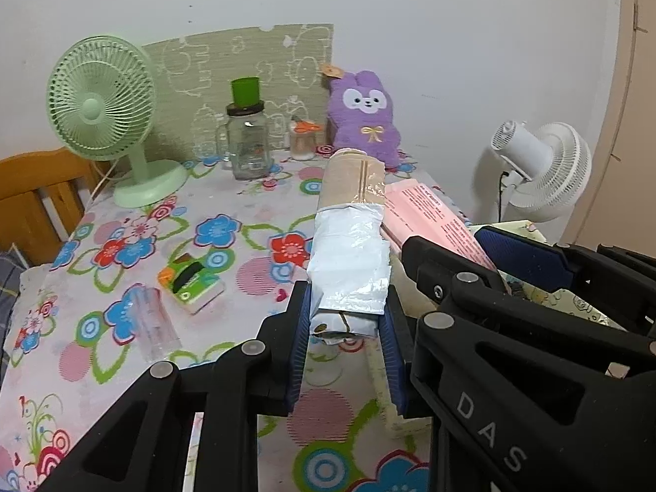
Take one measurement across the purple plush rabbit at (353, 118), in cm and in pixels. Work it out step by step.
Actual size ≈ 13.3 cm
Opposite edges: (328, 120), (393, 115)
Apparent size = √((393 - 328)² + (120 - 115)²) = 65 px
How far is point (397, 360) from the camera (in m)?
0.072
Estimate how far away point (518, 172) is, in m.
0.692
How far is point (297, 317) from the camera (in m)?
0.093
